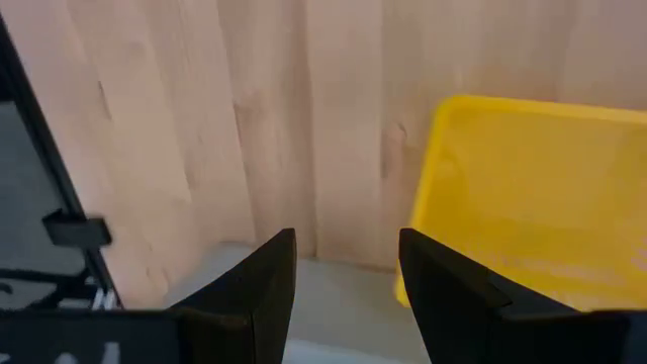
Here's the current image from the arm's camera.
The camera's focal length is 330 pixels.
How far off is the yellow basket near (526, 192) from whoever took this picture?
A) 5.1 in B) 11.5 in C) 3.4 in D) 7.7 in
D
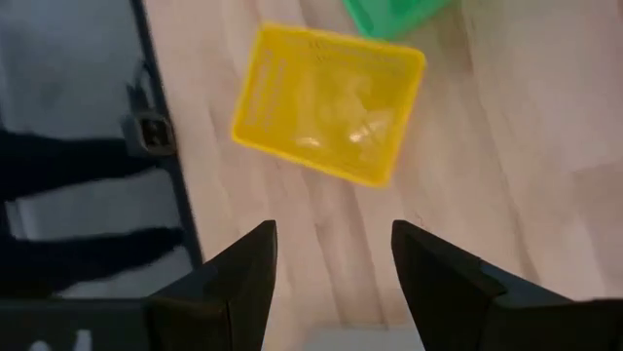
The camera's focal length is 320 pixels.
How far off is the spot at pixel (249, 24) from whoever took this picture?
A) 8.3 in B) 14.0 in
B
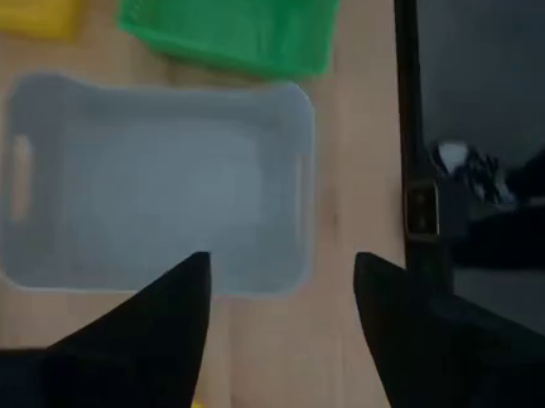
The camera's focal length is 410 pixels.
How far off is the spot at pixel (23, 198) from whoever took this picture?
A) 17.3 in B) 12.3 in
B
